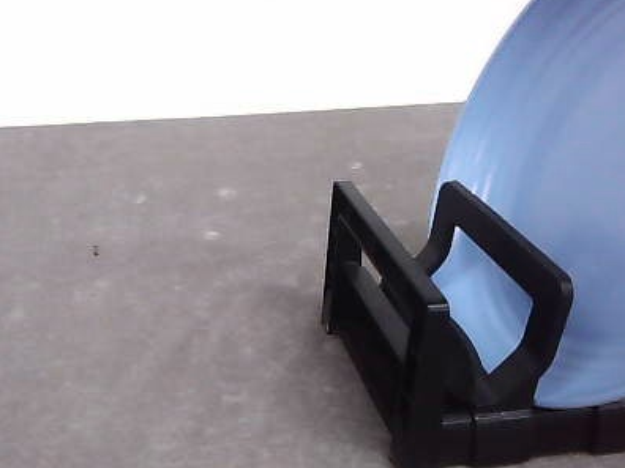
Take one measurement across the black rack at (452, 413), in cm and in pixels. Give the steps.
Actual span ≈ 10.6 cm
Opposite edges: (490, 209), (521, 461)
Span in the image = √((521 − 490)² + (461 − 209)²) = 254 px
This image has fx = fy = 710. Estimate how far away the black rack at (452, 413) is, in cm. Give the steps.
Depth = focal length × actual span / span in the image = 710 × 10.6 / 254 = 29.6 cm
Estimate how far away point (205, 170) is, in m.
0.584
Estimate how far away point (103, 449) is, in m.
0.307
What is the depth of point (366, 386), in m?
0.333
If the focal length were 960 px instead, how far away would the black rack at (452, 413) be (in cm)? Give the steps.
Depth = focal length × actual span / span in the image = 960 × 10.6 / 254 = 40.1 cm
